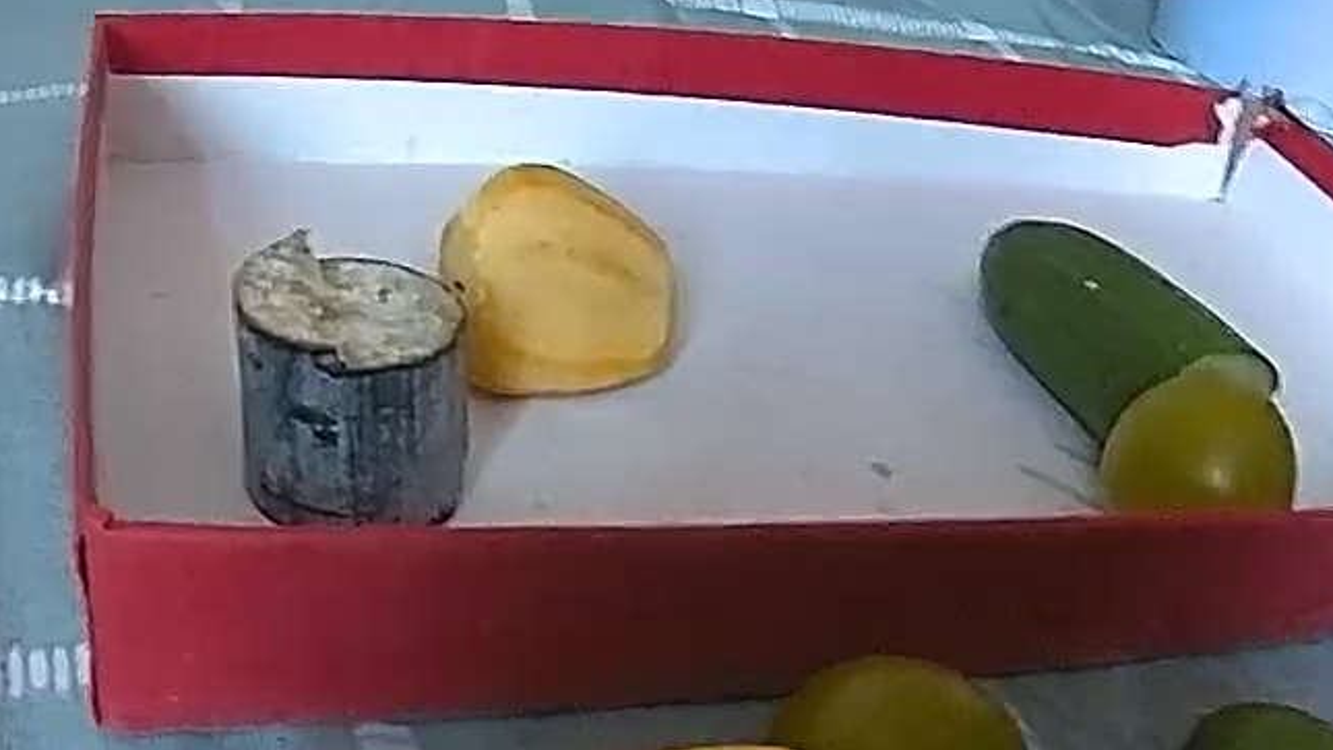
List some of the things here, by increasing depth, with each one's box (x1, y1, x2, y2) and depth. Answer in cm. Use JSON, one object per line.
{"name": "dark cylindrical piece", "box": [231, 233, 467, 525], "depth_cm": 21.3}
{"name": "green cucumber", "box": [980, 219, 1275, 444], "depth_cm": 29.5}

